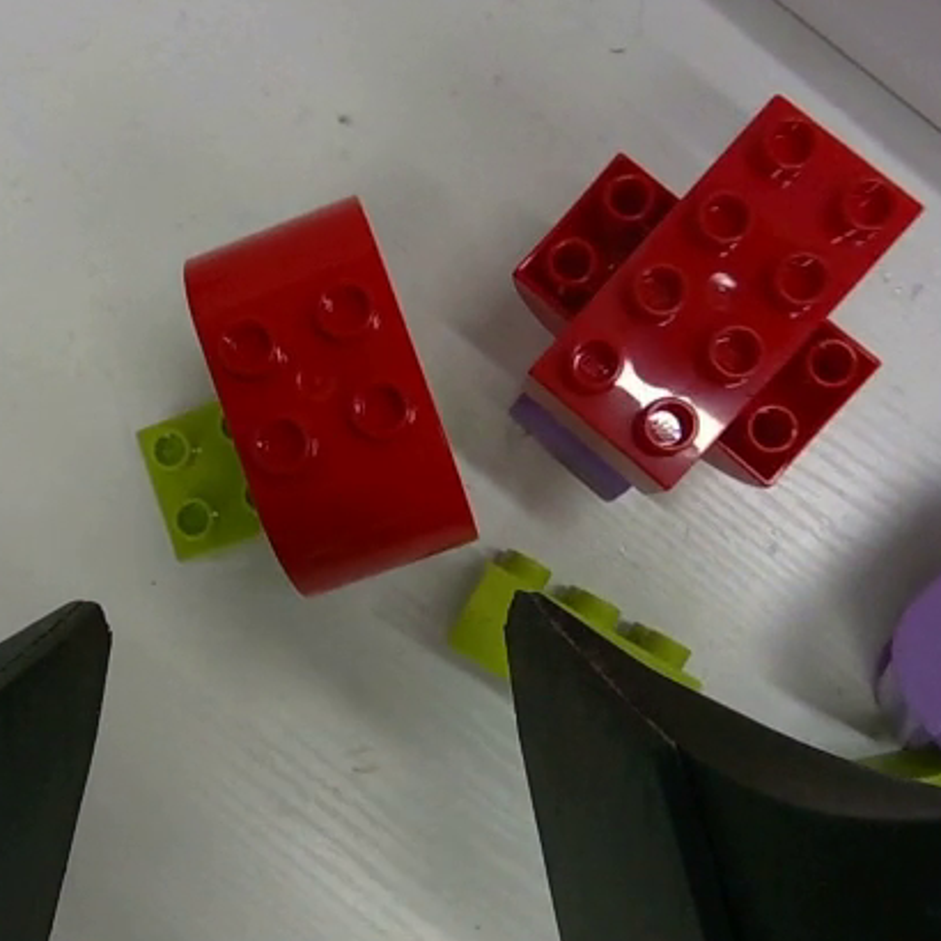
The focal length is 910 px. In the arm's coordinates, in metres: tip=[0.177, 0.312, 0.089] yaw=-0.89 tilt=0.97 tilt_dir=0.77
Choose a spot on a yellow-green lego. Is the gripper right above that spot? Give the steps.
Yellow-green lego: at (191, 464)
Going straight down, the gripper lands at: (351, 606)
Error right in the image ≈ -0.032 m
Error up in the image ≈ 0.032 m
Image right, in the arm's axes = (cos(yaw), sin(yaw)) = (cos(-0.89), sin(-0.89)) = (0.629, -0.777)
Image up, in the arm's axes = (-sin(yaw), cos(yaw)) = (0.777, 0.629)
Move = error right × image right + error up × image up = -0.032 × (0.629, -0.777) + 0.032 × (0.777, 0.629) = (0.005, 0.045) m
Goal = tip + move = (0.177, 0.312) + (0.005, 0.045) = (0.182, 0.357) m
Distance to move = √(0.005² + 0.045²) = 0.045 m
Lined up (within 0.02 m)? 0.045 ≥ 0.02, so no
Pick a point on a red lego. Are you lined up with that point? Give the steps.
Red lego: at (294, 308)
Going straight down, the gripper lands at: (351, 606)
Error right in the image ≈ 0.001 m
Error up in the image ≈ 0.049 m
Image right, in the arm's axes = (cos(yaw), sin(yaw)) = (cos(-0.89), sin(-0.89)) = (0.629, -0.777)
Image up, in the arm's axes = (-sin(yaw), cos(yaw)) = (0.777, 0.629)
Move = error right × image right + error up × image up = 0.001 × (0.629, -0.777) + 0.049 × (0.777, 0.629) = (0.039, 0.030) m
Goal = tip + move = (0.177, 0.312) + (0.039, 0.030) = (0.216, 0.342) m
Distance to move = √(0.039² + 0.030²) = 0.049 m
Lined up (within 0.02 m)? 0.049 ≥ 0.02, so no
